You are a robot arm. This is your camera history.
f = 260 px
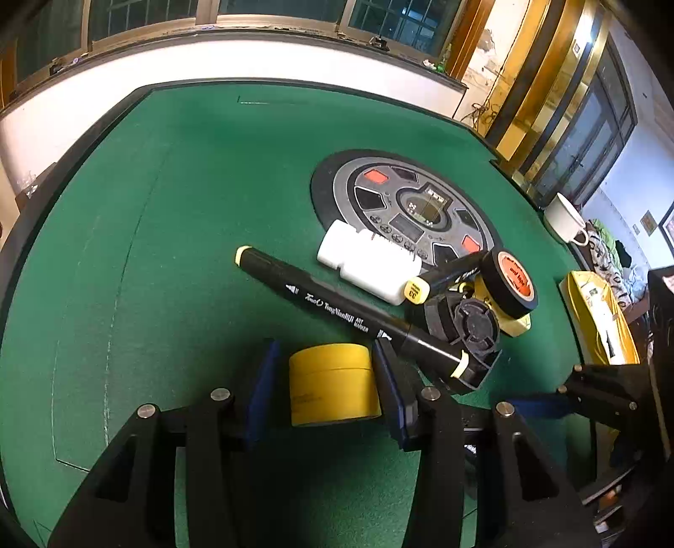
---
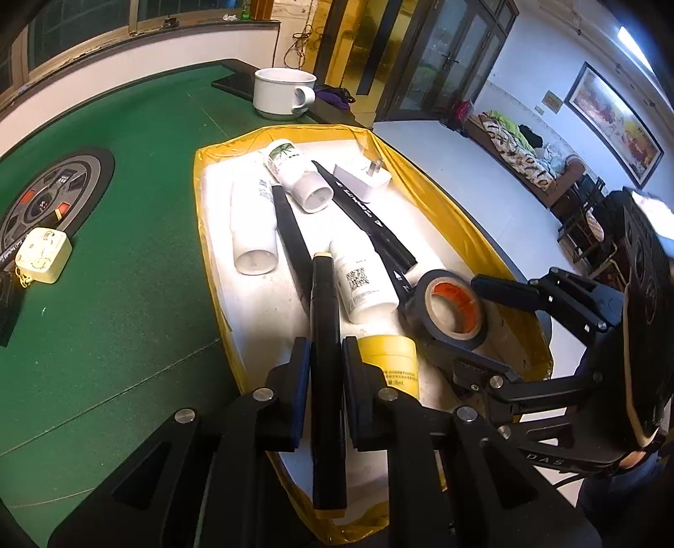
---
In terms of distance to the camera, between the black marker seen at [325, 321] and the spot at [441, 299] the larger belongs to the spot at [441, 299].
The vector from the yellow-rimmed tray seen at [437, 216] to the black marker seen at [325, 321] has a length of 154 mm.
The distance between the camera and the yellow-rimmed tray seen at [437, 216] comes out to 213 mm.
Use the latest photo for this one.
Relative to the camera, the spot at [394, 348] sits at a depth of 121 mm.
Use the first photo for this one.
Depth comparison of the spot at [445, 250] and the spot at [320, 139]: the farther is the spot at [320, 139].
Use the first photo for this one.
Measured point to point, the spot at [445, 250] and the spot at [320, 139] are 197 mm apart.
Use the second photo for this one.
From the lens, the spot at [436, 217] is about 214 mm away.
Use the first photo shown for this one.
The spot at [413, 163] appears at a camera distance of 306 mm.
